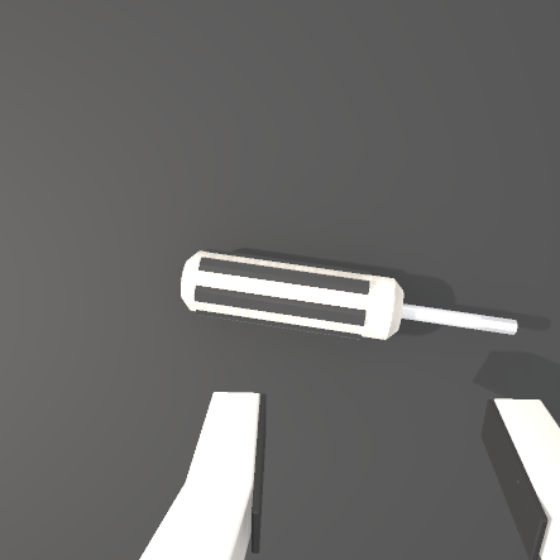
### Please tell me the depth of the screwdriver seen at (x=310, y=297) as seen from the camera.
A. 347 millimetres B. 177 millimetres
B

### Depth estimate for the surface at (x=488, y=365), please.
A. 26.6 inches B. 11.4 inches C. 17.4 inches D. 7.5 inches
D

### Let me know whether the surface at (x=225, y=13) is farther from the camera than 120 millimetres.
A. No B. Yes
B

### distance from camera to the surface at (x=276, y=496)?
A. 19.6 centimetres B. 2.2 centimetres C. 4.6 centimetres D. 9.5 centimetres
A

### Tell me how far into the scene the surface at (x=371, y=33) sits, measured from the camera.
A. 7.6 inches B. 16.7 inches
A

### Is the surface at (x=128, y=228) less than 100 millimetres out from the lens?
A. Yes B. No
B

